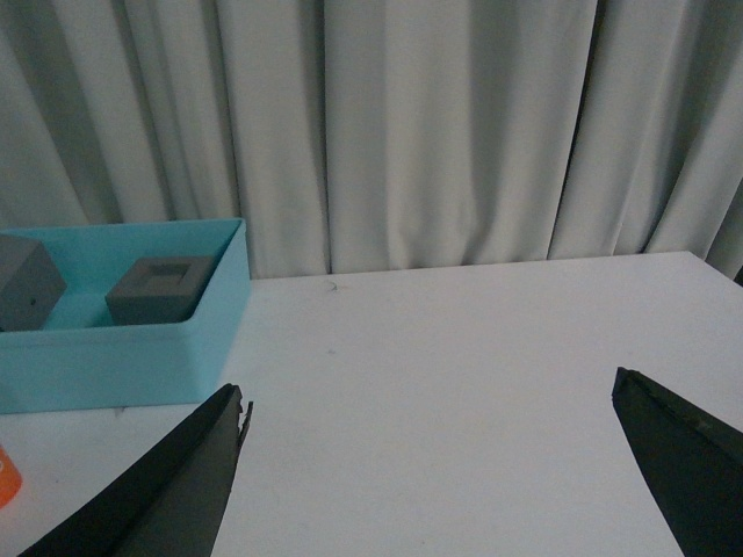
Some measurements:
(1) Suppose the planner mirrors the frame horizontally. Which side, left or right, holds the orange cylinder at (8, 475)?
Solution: right
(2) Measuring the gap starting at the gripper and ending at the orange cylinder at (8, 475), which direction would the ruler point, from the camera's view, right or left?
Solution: left
